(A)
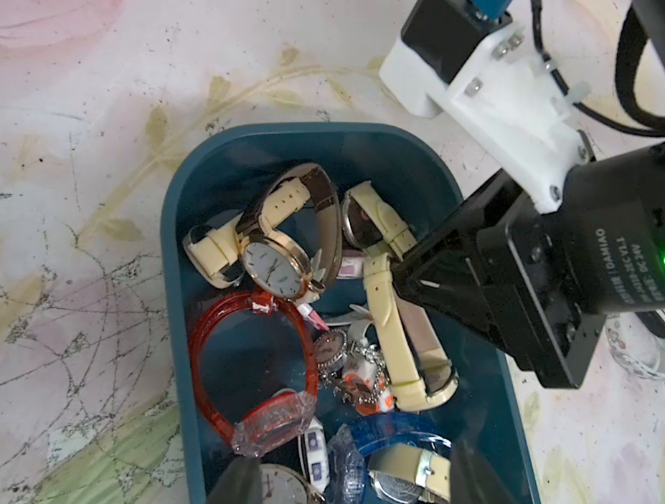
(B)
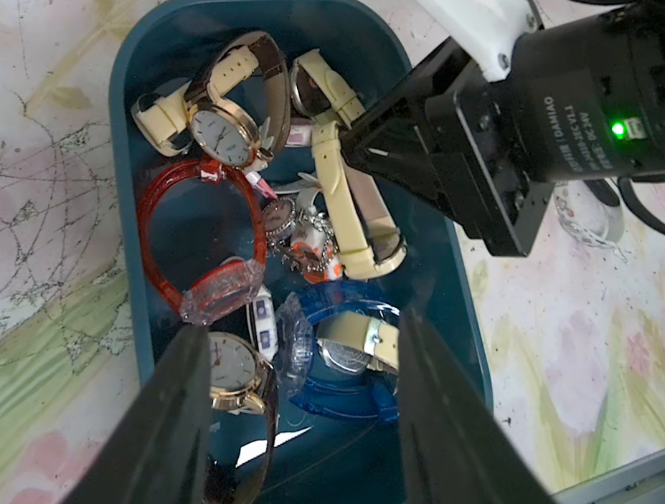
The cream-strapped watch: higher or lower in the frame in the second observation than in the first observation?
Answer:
higher
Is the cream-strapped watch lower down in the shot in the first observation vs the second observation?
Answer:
yes
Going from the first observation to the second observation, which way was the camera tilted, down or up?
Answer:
down
